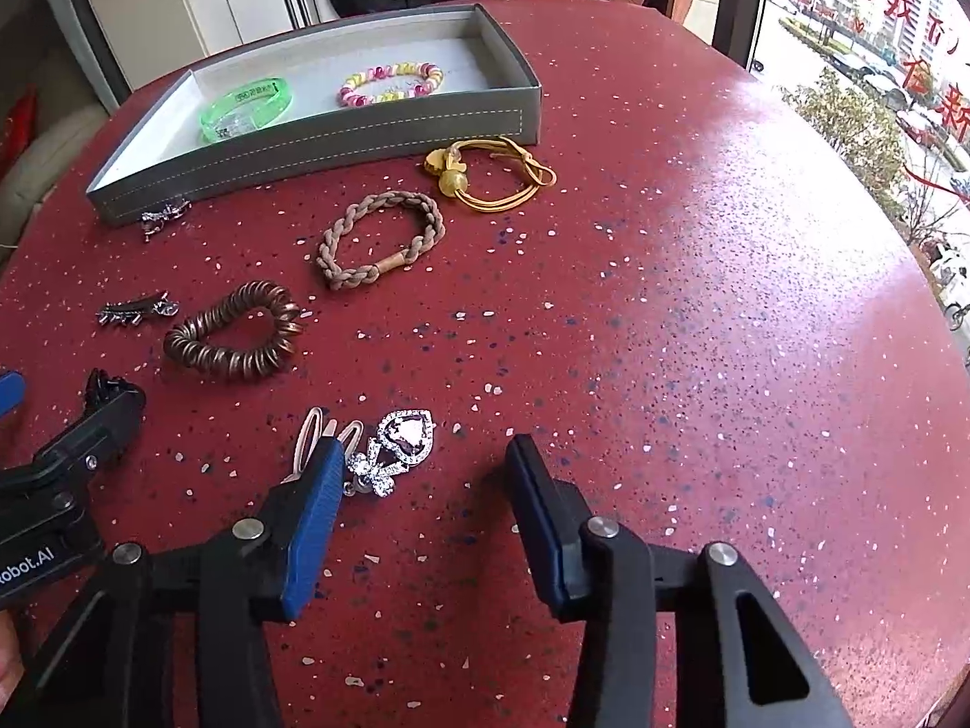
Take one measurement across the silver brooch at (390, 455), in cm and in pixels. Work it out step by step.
True size ≈ 1.5 cm
Opposite edges: (371, 436), (407, 472)
Size in pixels = sqrt((407 - 371)^2 + (472 - 436)^2) = 51 px
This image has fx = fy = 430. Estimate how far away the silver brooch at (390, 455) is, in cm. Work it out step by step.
Depth = focal length * true size / size in pixels = 430 * 1.5 / 51 = 12.6 cm
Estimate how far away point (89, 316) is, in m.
0.19
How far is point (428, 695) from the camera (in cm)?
9.2
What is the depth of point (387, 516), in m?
0.12
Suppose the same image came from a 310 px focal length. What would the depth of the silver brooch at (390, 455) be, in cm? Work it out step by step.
Depth = focal length * true size / size in pixels = 310 * 1.5 / 51 = 9.1 cm
